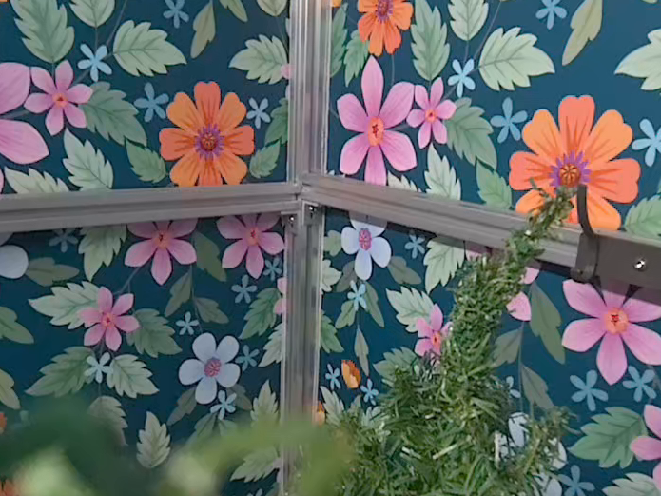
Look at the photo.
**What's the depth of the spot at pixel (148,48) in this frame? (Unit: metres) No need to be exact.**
0.70 metres

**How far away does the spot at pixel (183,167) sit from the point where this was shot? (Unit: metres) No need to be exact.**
0.75 metres

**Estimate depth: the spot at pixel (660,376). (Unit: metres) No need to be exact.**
0.53 metres

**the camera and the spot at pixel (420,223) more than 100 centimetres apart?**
No

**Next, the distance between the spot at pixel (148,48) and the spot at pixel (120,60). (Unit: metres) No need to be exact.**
0.03 metres

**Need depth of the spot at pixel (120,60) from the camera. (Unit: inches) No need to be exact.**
27 inches

